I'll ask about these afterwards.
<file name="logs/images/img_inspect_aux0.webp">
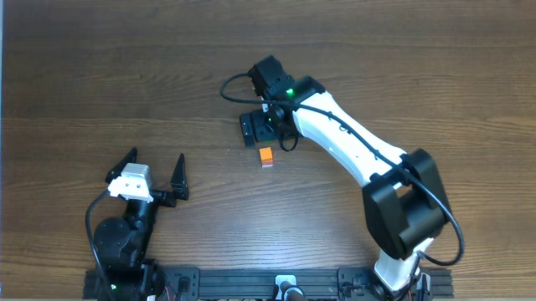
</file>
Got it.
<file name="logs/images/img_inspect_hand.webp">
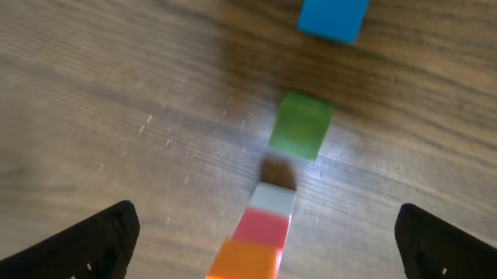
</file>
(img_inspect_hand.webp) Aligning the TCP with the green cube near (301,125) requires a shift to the right.
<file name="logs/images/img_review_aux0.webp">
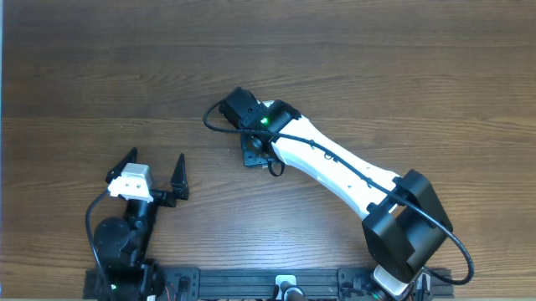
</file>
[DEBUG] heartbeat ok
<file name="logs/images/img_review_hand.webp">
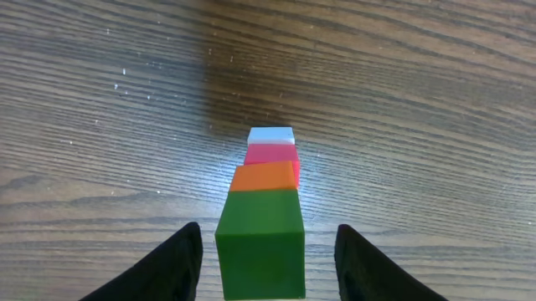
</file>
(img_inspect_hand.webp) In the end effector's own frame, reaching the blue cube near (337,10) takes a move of 3 centimetres right, 7 centimetres up and 5 centimetres forward.
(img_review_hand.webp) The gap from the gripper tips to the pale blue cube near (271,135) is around 7 centimetres.
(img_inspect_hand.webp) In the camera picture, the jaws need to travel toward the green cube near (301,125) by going up.
